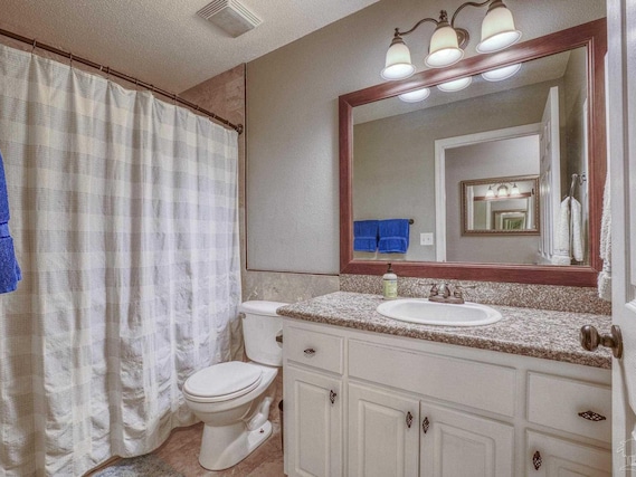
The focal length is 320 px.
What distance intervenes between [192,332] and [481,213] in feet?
5.59

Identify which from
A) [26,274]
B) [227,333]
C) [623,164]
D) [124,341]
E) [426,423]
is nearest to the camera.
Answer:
[623,164]

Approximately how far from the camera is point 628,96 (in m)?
0.57

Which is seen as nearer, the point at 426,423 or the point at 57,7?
the point at 426,423

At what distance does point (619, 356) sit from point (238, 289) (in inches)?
78.6

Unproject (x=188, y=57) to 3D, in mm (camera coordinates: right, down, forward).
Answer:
(-891, -1247, 2194)

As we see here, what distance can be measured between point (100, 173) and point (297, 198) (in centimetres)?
104

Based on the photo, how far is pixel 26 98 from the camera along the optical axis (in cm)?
133

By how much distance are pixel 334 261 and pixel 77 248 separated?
1262 millimetres

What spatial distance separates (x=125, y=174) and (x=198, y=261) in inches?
24.6

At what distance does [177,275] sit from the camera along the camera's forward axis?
1857 mm

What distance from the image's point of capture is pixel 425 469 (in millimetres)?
1058

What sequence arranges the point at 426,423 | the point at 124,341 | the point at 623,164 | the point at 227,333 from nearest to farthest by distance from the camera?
1. the point at 623,164
2. the point at 426,423
3. the point at 124,341
4. the point at 227,333

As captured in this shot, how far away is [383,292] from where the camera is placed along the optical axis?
1.58m

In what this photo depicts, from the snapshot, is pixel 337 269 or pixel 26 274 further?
pixel 337 269

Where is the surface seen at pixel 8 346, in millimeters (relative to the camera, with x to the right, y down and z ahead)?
(-1249, 438, 1296)

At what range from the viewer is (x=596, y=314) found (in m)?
1.19

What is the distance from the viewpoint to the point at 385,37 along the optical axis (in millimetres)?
1683

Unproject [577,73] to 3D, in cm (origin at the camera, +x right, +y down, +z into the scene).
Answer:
(104, -66, 125)

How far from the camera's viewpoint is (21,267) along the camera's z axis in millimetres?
1328

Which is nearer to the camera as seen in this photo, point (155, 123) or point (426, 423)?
point (426, 423)

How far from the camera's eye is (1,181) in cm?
110

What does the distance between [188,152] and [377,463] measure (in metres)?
1.83
